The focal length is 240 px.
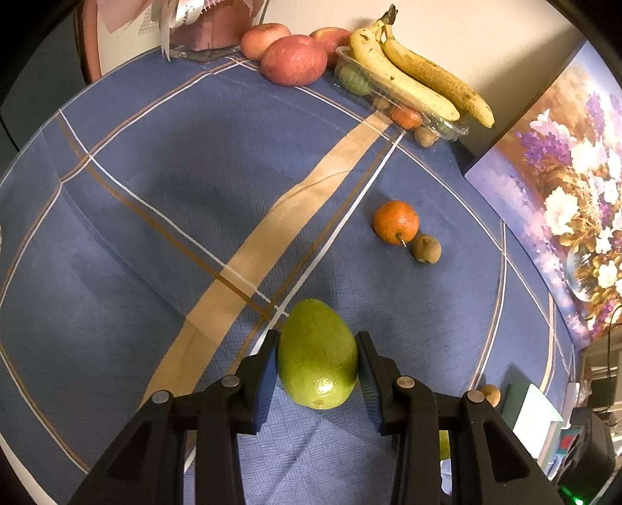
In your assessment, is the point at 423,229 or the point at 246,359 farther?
the point at 423,229

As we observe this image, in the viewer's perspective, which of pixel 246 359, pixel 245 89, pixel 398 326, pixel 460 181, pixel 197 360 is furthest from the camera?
pixel 460 181

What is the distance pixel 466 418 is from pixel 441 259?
170 mm

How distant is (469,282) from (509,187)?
174mm

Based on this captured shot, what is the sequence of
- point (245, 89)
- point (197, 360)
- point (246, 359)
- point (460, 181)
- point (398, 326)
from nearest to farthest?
point (246, 359) → point (197, 360) → point (398, 326) → point (245, 89) → point (460, 181)

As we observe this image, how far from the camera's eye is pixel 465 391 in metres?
0.17

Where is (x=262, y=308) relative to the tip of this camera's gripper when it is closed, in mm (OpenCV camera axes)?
(-32, -13, 12)

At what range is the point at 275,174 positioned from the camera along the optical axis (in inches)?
6.79

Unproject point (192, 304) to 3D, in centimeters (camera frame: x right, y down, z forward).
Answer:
(-7.4, 1.9, 13.1)

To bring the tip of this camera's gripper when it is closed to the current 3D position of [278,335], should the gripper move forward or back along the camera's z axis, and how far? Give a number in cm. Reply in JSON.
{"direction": "back", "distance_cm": 2.3}

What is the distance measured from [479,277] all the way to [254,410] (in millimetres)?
245

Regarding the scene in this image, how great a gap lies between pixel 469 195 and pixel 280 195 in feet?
0.80

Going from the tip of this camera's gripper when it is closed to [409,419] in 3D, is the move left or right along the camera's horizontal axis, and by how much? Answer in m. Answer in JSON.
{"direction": "right", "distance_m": 0.028}

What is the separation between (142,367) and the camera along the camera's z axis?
0.361 feet

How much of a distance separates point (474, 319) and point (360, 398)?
140mm

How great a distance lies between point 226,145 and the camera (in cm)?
16.9

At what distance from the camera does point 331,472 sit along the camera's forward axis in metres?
0.12

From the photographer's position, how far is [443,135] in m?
0.23

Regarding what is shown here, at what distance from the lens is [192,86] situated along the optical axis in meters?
0.18

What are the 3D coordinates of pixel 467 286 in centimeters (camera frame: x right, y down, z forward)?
(15.0, 1.2, 20.0)

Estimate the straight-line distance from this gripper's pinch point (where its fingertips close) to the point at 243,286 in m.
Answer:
0.05

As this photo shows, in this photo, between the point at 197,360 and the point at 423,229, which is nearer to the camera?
the point at 197,360

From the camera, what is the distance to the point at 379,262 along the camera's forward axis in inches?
6.97

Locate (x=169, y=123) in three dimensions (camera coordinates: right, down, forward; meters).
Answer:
(-0.136, -0.141, 0.160)

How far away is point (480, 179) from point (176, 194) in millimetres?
352

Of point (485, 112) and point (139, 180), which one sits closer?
point (139, 180)

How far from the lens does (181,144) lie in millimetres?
158
